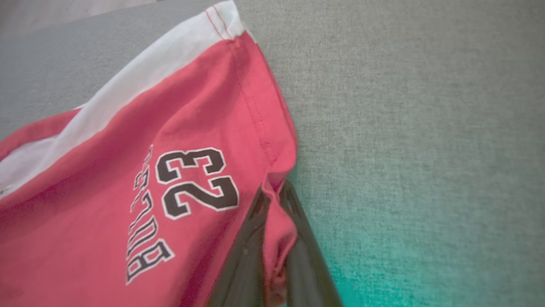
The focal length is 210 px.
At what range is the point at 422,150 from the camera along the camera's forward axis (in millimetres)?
97

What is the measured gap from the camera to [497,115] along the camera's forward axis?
96mm

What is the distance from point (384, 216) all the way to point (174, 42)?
0.461ft

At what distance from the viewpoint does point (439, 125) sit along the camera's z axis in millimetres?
99

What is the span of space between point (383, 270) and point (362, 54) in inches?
4.48

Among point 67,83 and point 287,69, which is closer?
point 287,69

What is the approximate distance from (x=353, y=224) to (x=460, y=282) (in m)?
0.05

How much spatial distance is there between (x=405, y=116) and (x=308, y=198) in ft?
0.21

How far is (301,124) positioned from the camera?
0.11 meters

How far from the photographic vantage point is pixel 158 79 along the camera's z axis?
112 mm

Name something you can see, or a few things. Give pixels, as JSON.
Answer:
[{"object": "shorts", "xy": [128, 170]}]

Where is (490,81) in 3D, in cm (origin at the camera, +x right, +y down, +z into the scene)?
(11.2, -4.6, 10.2)

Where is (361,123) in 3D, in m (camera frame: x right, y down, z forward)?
(0.045, -0.024, 0.106)

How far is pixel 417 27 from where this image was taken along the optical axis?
121mm

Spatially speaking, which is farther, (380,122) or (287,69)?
(287,69)

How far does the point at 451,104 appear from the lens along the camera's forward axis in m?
0.10

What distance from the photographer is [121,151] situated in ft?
0.37
